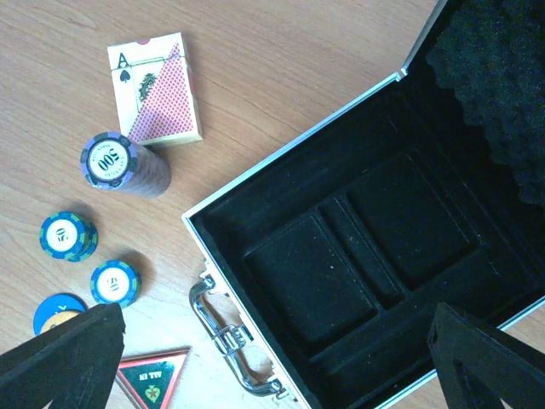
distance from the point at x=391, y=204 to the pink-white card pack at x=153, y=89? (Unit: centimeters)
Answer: roughly 22.0 cm
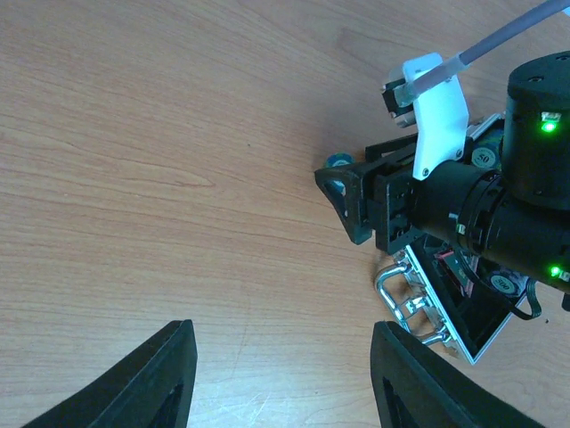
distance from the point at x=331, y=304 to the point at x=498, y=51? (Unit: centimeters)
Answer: roughly 39.6 cm
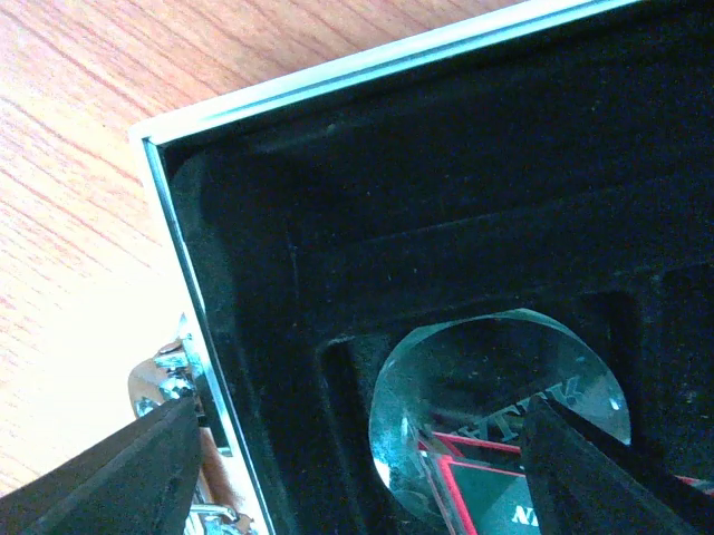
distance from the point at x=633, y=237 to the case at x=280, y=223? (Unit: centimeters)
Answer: roughly 7.3 cm
